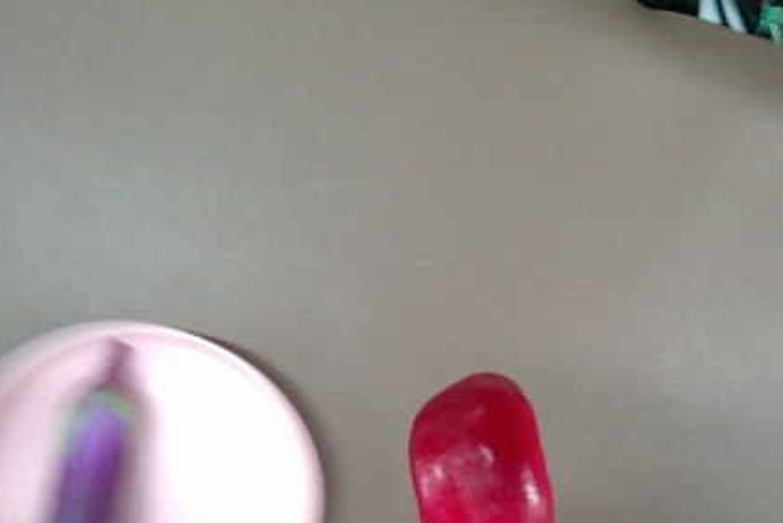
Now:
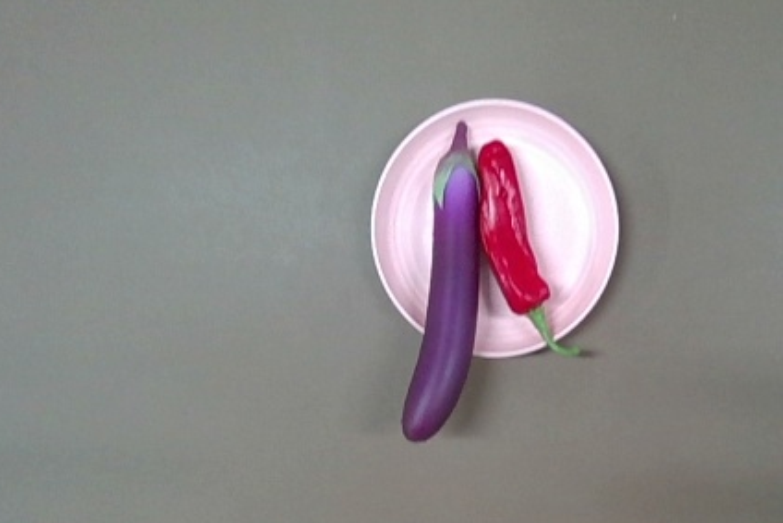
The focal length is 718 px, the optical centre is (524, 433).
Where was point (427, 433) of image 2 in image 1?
out of view
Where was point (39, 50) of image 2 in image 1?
out of view
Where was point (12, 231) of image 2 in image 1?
out of view
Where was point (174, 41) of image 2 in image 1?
out of view
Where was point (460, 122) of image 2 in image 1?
[119, 344]
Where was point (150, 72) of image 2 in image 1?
out of view
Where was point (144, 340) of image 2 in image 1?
out of view
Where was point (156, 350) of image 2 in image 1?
out of view
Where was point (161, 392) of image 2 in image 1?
out of view
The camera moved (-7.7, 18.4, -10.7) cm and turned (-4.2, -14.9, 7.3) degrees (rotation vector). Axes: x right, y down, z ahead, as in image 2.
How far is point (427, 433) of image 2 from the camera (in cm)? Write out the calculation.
Match in image 1: out of view, so can't triangulate
Depth by eye: about 55.7 cm
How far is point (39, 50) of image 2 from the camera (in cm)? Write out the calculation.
Match in image 1: out of view, so can't triangulate
Depth by eye: about 58.5 cm
